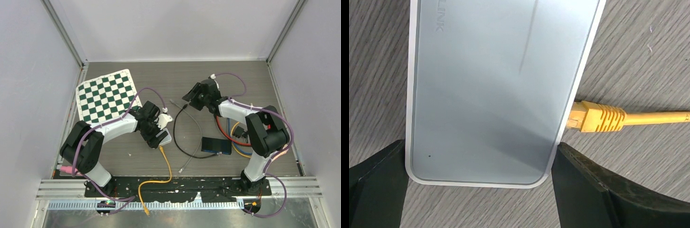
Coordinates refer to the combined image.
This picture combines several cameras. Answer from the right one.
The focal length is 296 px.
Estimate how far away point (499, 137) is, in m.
0.129
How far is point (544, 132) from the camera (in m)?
0.130
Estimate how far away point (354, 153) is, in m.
0.153
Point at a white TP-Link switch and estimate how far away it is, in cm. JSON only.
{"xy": [502, 61], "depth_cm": 11.2}
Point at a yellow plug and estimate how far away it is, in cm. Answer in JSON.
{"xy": [598, 117], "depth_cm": 13.9}
